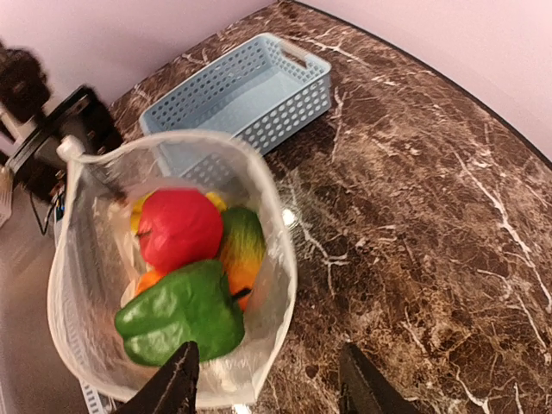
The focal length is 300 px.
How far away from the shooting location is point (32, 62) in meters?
0.130

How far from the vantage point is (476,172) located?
13.79 inches

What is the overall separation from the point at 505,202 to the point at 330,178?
26.1cm

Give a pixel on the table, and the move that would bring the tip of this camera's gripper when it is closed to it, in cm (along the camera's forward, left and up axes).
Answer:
[414, 216], offset (26.1, -19.1, 4.1)

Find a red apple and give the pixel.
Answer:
(181, 228)

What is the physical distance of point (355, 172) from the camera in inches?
16.09

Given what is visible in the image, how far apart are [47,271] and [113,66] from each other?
0.568m

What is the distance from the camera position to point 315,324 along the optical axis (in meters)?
0.332

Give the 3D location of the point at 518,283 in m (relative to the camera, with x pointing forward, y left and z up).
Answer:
(0.270, -0.314, -0.095)

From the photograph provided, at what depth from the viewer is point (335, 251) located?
366 millimetres

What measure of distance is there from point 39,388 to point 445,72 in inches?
39.42

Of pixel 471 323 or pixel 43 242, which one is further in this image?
pixel 43 242

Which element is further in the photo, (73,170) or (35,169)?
(35,169)

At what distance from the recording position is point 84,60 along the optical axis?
63.4 cm

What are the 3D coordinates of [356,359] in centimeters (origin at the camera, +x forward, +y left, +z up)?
(7.8, -2.7, -4.6)

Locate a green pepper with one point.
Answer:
(181,319)

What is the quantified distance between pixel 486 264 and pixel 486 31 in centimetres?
34.9

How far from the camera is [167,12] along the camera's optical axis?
2.145 feet

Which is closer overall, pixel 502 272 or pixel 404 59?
pixel 502 272

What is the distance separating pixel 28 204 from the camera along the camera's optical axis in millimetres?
652

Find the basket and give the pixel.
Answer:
(285,112)
